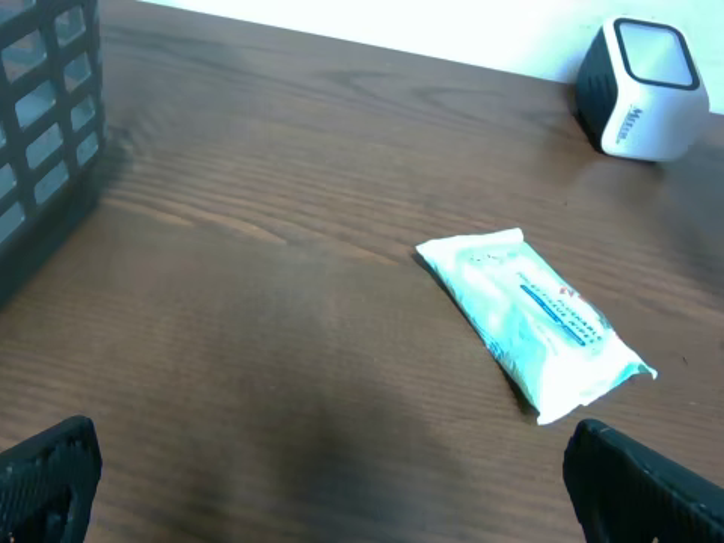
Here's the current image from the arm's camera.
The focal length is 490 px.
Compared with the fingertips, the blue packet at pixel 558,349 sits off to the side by twelve centimetres right.
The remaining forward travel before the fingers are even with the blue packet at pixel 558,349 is thirteen centimetres.
